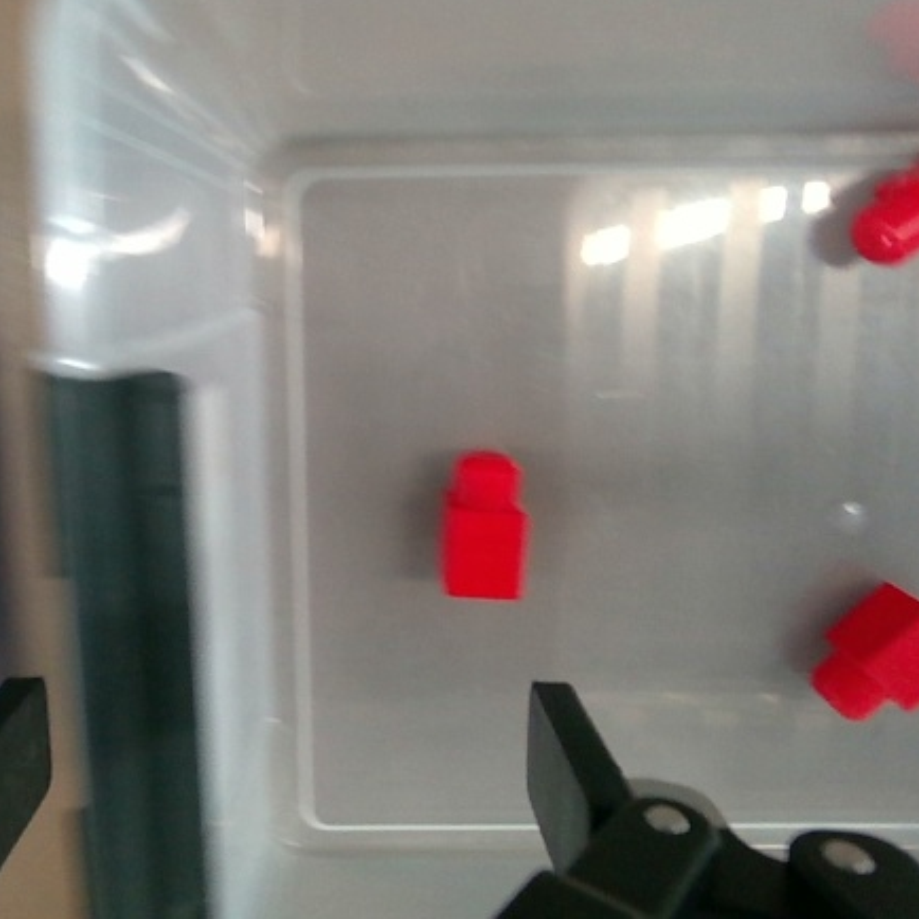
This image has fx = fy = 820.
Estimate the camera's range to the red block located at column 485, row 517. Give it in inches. ~12.9 inches
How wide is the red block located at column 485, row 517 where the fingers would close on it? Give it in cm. ~3.3 centimetres
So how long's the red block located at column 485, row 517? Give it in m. ~0.060 metres
